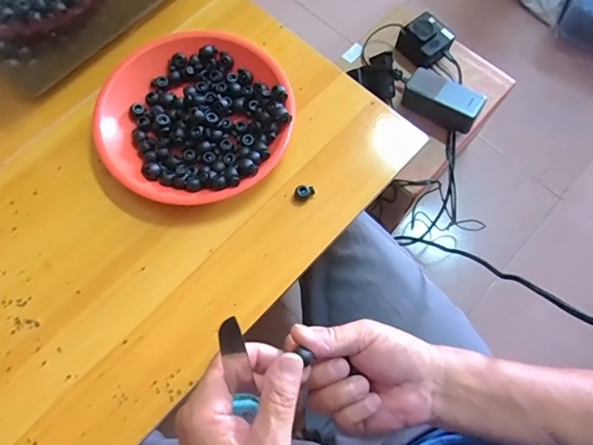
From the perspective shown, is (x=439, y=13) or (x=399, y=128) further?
(x=439, y=13)

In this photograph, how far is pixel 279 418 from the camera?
0.278 m

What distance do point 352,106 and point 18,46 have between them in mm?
332

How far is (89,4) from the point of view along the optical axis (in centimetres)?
44.0

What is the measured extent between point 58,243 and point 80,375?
12.7 centimetres

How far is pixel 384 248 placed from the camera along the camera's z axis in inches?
22.01

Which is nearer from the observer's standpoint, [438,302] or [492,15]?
[438,302]

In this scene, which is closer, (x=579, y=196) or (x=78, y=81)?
(x=78, y=81)

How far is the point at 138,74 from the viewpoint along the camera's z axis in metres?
0.468

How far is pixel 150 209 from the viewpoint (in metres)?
0.436

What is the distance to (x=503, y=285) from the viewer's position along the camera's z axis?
97.4 centimetres

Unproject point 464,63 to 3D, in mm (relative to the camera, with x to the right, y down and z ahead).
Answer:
(314, -297, 820)

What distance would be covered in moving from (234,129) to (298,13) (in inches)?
34.22

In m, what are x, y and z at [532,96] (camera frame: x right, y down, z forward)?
(0.609, -0.324, 1.133)

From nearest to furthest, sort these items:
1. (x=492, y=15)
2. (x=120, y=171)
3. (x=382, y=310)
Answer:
(x=120, y=171), (x=382, y=310), (x=492, y=15)

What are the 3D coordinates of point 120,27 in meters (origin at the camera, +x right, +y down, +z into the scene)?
(-0.198, -0.219, 0.493)

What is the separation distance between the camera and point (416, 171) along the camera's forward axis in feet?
2.405

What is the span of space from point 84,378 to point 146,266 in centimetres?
10.8

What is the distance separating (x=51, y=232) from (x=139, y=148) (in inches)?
4.61

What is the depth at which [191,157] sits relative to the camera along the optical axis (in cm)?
43.9

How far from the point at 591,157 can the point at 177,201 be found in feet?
3.655

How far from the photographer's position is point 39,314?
0.399 meters

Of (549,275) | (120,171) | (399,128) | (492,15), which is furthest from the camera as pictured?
(492,15)
